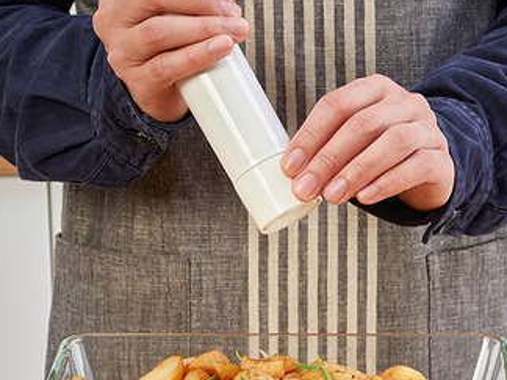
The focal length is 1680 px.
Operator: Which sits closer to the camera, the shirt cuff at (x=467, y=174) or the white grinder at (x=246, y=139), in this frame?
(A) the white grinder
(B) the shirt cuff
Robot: (A) the white grinder
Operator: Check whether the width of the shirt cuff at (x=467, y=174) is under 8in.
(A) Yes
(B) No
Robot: (A) Yes
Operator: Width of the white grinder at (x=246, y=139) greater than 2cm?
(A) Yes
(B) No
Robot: (A) Yes
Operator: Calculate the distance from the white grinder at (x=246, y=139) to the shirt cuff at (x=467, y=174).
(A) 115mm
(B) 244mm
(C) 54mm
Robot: (B) 244mm
